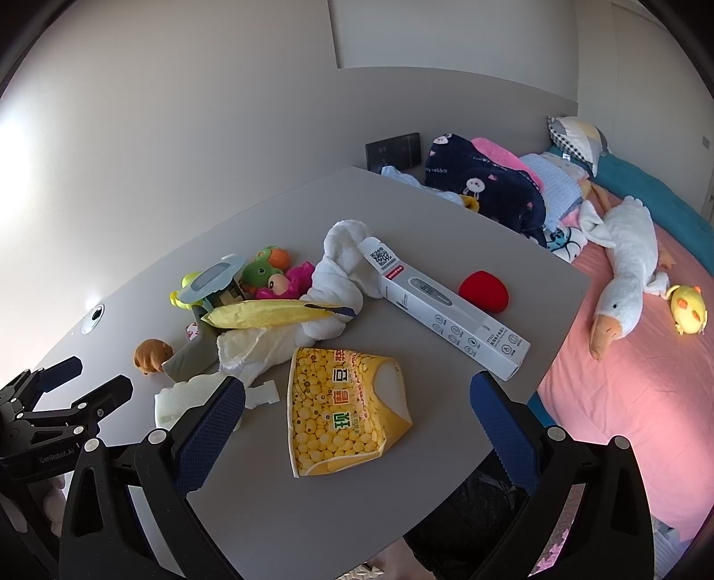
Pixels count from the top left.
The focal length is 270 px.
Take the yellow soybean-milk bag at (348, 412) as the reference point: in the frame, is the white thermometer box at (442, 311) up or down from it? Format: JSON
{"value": "up"}
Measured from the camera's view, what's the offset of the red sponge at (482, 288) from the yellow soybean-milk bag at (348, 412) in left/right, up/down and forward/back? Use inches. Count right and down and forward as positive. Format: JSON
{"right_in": 4.7, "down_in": -3.4, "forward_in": 2.1}
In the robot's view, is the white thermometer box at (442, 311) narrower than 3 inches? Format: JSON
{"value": true}
